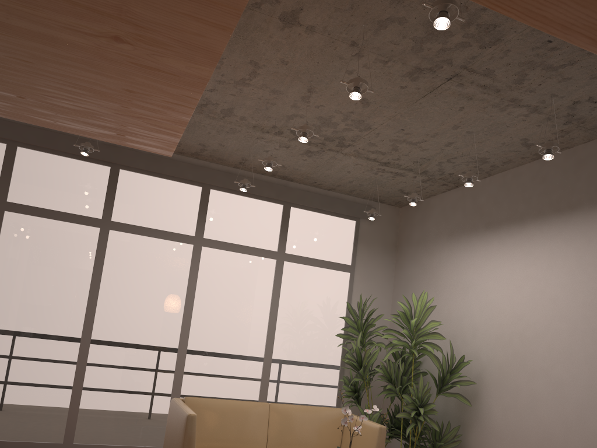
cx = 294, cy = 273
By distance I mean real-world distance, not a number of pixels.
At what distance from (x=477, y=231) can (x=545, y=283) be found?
1.12 meters

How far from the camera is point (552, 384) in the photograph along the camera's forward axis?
4294mm

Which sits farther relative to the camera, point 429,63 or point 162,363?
point 162,363

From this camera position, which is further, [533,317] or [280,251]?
[280,251]

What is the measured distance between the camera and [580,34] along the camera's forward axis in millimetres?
2064

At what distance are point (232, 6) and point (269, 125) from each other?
297 centimetres

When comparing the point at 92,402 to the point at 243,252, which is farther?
the point at 243,252

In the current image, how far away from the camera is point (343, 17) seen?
310cm

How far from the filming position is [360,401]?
19.2ft

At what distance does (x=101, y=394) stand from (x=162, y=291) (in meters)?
1.26

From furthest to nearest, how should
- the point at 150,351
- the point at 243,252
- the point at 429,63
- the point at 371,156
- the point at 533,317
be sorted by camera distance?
the point at 243,252 > the point at 150,351 > the point at 371,156 > the point at 533,317 > the point at 429,63

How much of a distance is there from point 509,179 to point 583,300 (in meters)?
1.54

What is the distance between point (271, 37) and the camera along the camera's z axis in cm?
339

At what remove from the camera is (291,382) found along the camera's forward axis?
623cm

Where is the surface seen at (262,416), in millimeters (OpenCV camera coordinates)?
(-306, 1325, 4799)

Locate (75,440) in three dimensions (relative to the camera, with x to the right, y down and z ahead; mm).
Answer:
(-2269, 1717, 5322)

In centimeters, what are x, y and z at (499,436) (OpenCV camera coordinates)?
(189, 150, 474)

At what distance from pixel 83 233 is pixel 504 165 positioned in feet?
14.4

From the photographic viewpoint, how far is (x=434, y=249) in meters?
6.14

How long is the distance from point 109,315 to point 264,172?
2.43m

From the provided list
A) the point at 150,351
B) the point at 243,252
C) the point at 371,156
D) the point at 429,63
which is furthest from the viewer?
the point at 243,252

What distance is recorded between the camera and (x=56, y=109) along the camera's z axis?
9.98 feet

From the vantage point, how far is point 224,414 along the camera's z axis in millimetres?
4652
